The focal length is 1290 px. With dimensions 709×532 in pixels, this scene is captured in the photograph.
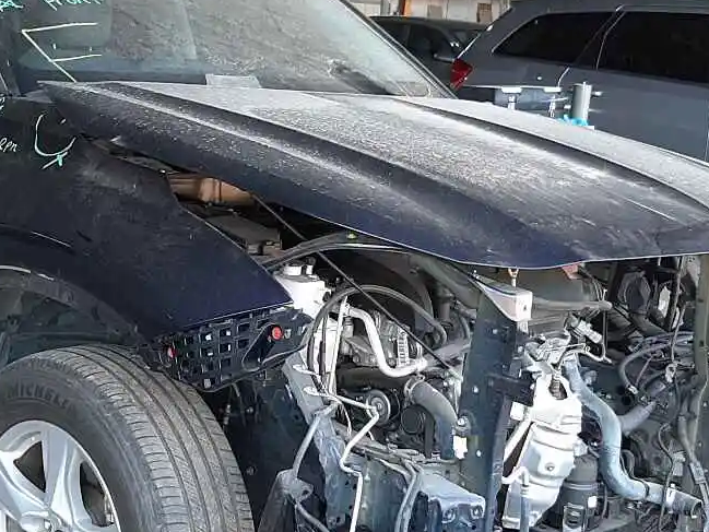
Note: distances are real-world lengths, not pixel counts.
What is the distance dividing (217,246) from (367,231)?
1.09 ft

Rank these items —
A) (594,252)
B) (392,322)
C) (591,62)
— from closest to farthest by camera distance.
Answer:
(594,252), (392,322), (591,62)

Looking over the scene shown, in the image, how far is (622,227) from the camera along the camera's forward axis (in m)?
2.37

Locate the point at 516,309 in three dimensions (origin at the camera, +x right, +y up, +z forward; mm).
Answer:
(271, -74, 2246)

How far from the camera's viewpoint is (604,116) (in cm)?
851

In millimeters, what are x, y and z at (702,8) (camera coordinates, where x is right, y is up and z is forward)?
(2134, 1595, 8309)

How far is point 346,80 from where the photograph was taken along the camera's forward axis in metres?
3.48

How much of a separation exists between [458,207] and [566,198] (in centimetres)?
28

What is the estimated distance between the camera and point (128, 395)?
2.45 m

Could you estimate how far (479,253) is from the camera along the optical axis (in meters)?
2.13

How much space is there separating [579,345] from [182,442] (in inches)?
33.4

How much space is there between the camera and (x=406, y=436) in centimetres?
265

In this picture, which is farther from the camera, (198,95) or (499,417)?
(198,95)

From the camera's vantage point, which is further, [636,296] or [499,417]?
[636,296]

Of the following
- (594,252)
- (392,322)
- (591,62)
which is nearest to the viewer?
(594,252)

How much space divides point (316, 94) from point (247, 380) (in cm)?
96

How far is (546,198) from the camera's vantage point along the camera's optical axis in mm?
2387

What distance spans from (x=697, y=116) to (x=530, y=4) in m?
1.55

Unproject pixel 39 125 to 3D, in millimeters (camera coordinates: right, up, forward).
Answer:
(-658, 295, 2655)

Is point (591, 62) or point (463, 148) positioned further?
point (591, 62)

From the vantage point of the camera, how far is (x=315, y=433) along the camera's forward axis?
238 cm

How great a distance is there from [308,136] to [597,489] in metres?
1.03

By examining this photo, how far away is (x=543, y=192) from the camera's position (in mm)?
2417
